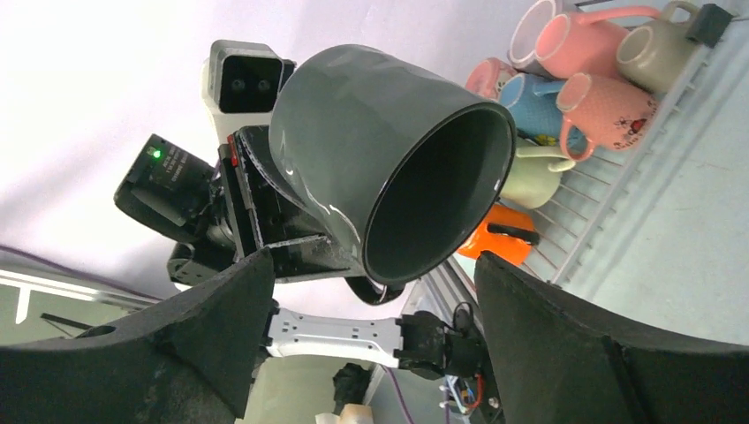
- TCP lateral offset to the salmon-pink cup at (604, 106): 23.8 cm to the right.
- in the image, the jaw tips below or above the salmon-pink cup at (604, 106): Below.
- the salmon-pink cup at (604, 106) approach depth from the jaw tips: 25.1 cm.
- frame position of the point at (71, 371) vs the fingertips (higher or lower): Lower.
